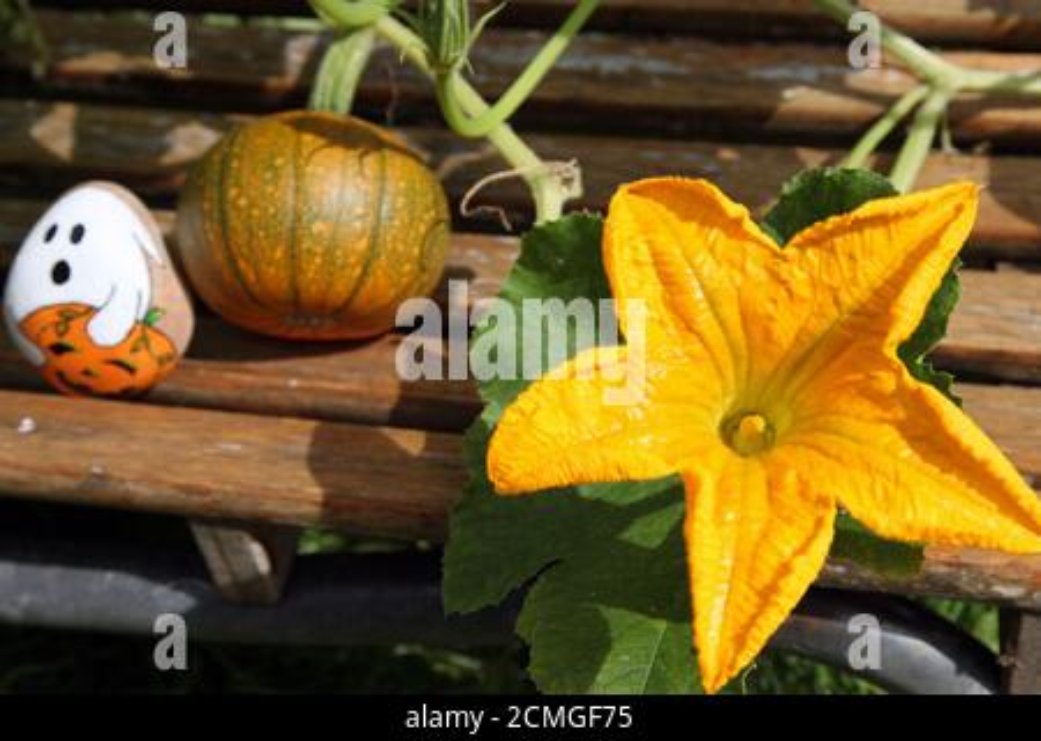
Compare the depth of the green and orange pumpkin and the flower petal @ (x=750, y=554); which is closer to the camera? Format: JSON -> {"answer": "flower petal"}
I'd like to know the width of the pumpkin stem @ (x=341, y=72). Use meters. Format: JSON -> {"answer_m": 0.015}
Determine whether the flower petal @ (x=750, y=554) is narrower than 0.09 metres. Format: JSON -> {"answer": true}
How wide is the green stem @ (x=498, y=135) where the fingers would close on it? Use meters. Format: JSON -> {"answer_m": 0.009}
